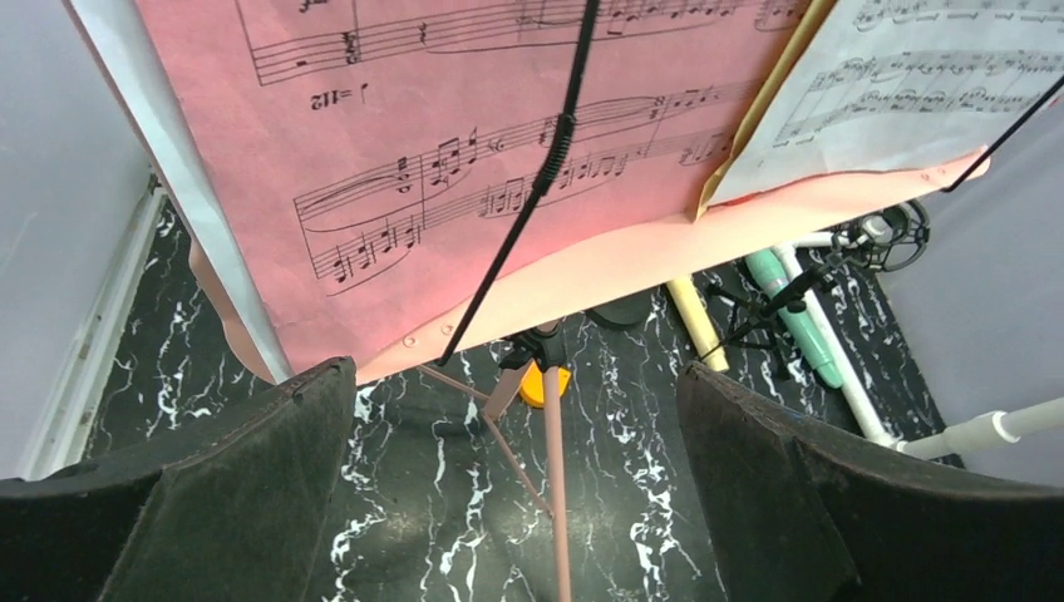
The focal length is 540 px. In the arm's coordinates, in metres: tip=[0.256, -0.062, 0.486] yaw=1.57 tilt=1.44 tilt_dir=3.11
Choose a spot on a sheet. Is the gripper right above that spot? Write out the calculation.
Sheet: pixel (921, 72)
Spot straight below the gripper: (395, 568)
Offset right in the image: about 0.166 m
Offset up in the image: about 0.140 m
Image right, in the arm's axes = (cos(yaw), sin(yaw)) = (cos(1.57), sin(1.57)) = (0.001, 1.000)
Image up, in the arm's axes = (-sin(yaw), cos(yaw)) = (-1.000, 0.001)
Move = offset right * image right + offset up * image up = 0.166 * (0.001, 1.000) + 0.140 * (-1.000, 0.001) = (-0.140, 0.166) m
Goal = tip + move = (0.256, -0.062) + (-0.140, 0.166) = (0.116, 0.104) m
Distance to move = sqrt((-0.140)^2 + 0.166^2) = 0.217 m
Lined up (within 0.02 m)? 0.217 >= 0.02, so no
